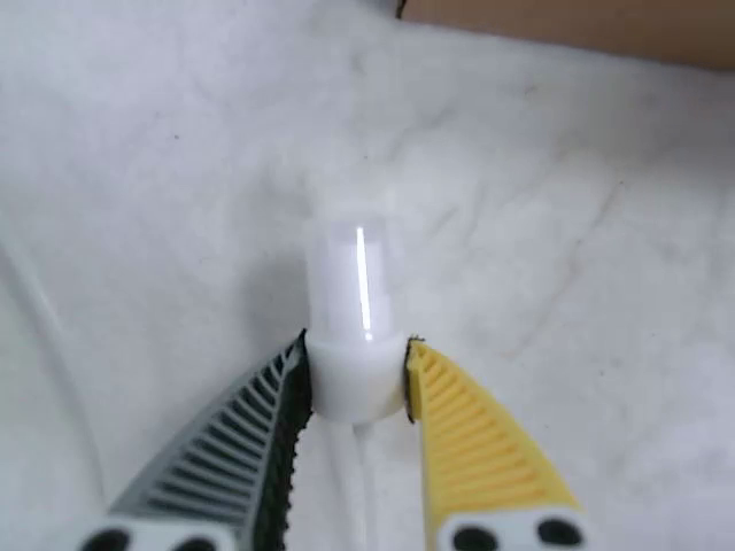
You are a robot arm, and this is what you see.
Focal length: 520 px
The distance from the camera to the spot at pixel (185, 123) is 0.129 meters.
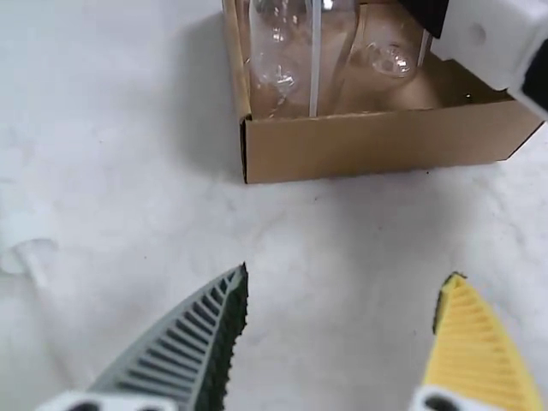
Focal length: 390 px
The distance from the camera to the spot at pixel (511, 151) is 0.212 meters.
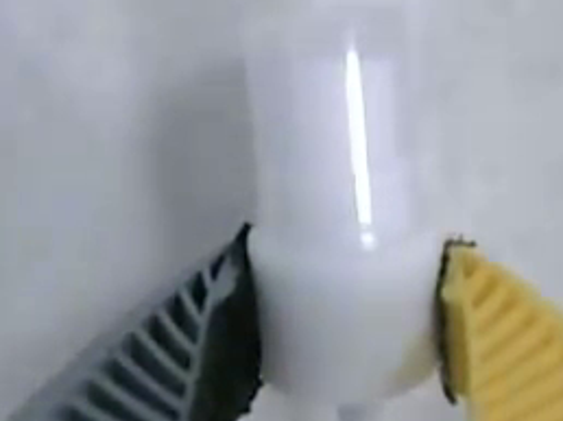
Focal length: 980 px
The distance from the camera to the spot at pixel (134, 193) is 0.132 meters.
